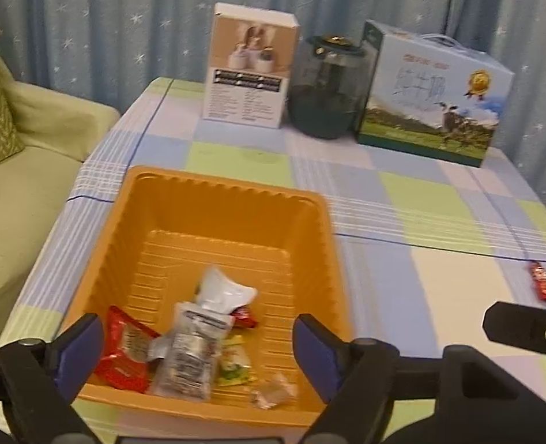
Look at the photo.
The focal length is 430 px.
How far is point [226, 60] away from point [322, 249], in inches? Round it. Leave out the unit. 15
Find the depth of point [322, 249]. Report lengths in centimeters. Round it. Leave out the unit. 41
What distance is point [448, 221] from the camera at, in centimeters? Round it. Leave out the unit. 61
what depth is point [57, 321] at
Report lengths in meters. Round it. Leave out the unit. 0.34
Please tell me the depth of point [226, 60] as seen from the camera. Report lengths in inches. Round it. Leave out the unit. 26
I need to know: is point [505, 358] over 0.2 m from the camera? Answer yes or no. yes
